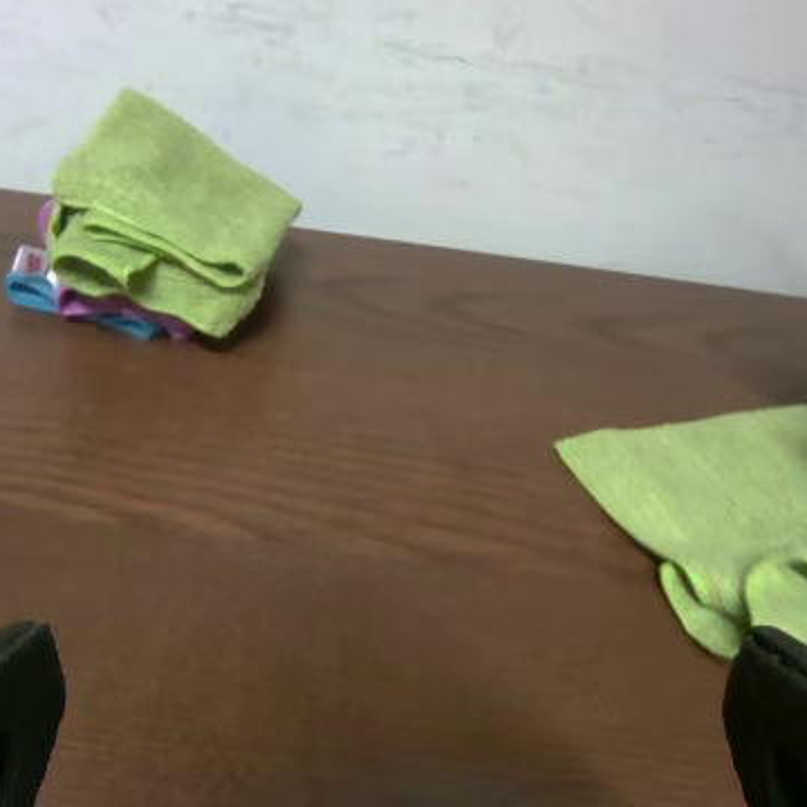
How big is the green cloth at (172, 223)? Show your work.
True size ~ 13.1 cm
Endpoints: (57, 166), (266, 270)
Size in the image = sqrt((266 - 57)**2 + (270 - 166)**2) = 233 px
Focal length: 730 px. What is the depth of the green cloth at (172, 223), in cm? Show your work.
Depth = focal length * true size / size in the image = 730 * 13.1 / 233 = 41.0 cm
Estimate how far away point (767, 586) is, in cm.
33.5
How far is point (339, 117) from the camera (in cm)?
57.6
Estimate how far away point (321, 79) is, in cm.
56.1
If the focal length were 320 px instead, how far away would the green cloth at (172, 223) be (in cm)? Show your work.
Depth = focal length * true size / size in the image = 320 * 13.1 / 233 = 18.0 cm
